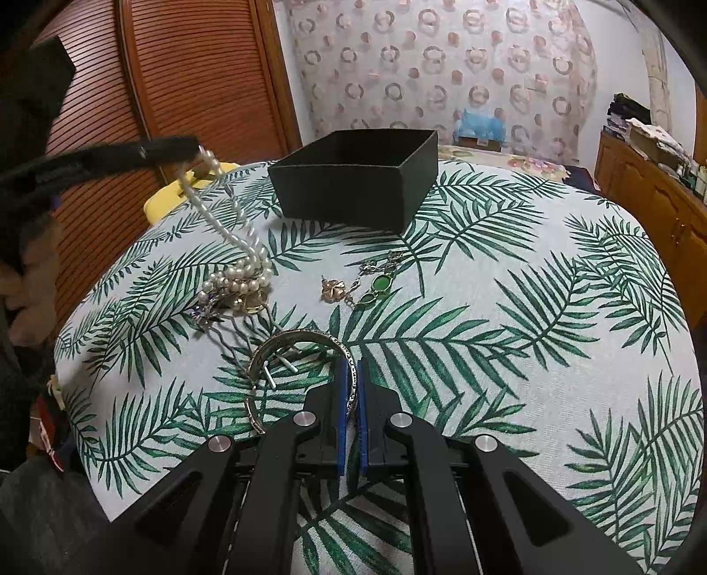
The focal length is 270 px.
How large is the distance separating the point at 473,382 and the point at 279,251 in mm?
178

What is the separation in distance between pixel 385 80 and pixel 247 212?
79.31 inches

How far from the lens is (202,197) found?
1.258ft

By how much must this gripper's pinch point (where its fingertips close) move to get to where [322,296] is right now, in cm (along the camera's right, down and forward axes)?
(-2.1, -3.8, 4.9)

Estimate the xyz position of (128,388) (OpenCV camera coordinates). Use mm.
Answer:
(-169, 68, 145)

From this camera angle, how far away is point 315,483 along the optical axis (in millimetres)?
100

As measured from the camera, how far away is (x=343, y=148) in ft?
0.98

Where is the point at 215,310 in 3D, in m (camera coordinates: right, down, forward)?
(-0.101, 0.009, 0.184)

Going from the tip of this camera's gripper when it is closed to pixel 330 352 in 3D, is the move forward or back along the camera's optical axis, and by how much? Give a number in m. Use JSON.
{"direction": "forward", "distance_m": 0.019}

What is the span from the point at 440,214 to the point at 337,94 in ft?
7.23

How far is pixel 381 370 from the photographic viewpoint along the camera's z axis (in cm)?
13.6

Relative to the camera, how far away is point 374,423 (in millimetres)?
78

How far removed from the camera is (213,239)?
0.872ft

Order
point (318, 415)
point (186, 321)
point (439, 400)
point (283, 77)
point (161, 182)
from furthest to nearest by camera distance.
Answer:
1. point (283, 77)
2. point (161, 182)
3. point (186, 321)
4. point (439, 400)
5. point (318, 415)

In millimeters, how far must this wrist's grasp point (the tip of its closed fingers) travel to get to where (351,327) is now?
34

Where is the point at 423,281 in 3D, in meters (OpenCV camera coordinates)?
(0.046, -0.011, 0.173)

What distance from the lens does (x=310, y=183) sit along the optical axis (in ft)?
0.70

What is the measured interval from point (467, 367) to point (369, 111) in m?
2.25

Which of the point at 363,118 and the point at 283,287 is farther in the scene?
the point at 363,118

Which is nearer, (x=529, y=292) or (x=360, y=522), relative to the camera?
(x=360, y=522)

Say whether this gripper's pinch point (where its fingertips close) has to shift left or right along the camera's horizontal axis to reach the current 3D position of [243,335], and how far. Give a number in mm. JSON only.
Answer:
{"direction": "left", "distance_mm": 71}

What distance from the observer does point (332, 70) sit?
1.59 metres

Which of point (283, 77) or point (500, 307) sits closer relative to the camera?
point (500, 307)

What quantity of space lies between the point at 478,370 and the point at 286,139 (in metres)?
1.52

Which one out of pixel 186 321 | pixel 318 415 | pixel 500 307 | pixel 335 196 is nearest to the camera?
pixel 318 415

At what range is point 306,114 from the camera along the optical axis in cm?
196.1

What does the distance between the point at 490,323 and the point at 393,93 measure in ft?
7.07
